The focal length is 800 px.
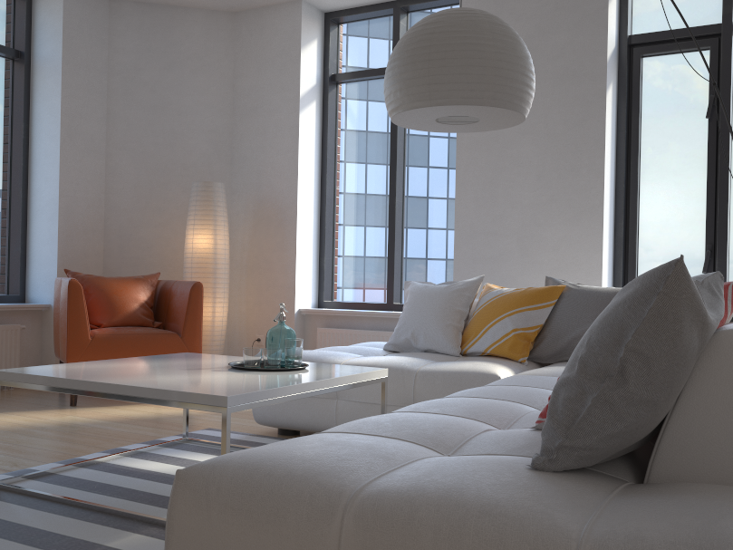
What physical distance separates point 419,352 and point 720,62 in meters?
2.79

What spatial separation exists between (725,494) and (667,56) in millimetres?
4623

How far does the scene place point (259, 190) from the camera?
6.39 m

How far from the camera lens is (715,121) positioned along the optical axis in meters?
5.25

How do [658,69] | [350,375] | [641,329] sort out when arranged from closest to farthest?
[641,329], [350,375], [658,69]

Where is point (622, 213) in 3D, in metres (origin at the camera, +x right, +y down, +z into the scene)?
(1.70, -0.41, 5.42)

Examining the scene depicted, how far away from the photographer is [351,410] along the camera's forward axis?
152 inches

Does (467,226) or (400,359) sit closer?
(400,359)

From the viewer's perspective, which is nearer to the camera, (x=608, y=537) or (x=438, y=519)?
(x=608, y=537)

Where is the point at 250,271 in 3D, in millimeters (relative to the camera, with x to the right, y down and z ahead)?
(-932, -29, 6417)

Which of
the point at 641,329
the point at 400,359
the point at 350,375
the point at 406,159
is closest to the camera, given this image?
the point at 641,329

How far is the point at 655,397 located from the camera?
1.55 meters

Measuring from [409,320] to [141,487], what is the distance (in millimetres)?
1908

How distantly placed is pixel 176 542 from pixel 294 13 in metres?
5.35

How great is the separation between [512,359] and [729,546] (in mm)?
2844

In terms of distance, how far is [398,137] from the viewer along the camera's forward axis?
623 centimetres

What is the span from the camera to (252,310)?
21.0 feet

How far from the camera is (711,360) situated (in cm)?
163

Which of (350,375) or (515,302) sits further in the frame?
(515,302)

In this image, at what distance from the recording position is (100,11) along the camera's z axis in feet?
20.3

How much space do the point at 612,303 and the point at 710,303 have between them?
10.1 inches

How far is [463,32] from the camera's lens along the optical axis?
2997 millimetres

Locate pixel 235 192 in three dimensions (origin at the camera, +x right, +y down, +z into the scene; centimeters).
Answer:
(-107, -67, 651)
